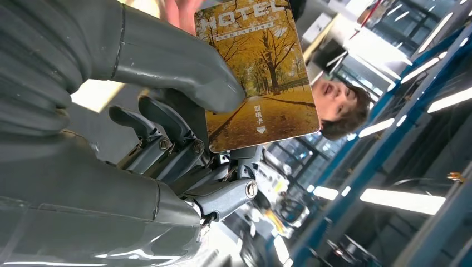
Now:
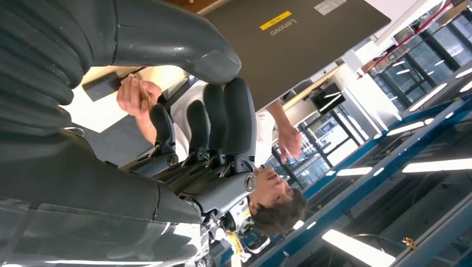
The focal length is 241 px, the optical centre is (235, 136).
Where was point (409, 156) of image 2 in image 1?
[430, 96]
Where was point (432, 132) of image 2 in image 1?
[448, 66]
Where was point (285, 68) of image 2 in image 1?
out of view
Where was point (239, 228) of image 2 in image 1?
[274, 206]
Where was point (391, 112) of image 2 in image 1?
[400, 59]
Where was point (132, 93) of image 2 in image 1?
hidden
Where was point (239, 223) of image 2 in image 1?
[273, 201]
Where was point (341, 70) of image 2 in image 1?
[337, 23]
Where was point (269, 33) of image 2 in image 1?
out of view
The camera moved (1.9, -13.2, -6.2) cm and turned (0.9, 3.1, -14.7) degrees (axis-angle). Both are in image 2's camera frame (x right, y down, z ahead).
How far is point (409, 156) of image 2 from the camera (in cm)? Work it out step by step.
Same point in image 1: (430, 96)
Lens distortion: small
Corrected for the turn = (430, 96) rotated by (-0.9, -3.1, 14.7) degrees = (412, 148)
Parallax in y = 148 − 156 = -8 px, too small to triangulate
Depth ≈ 399.5 cm
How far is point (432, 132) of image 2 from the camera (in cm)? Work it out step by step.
Same point in image 1: (448, 66)
Lens distortion: small
Corrected for the turn = (448, 66) rotated by (-0.9, -3.1, 14.7) degrees = (435, 125)
Parallax in y = 125 − 132 = -7 px, too small to triangulate
Depth ≈ 399.5 cm
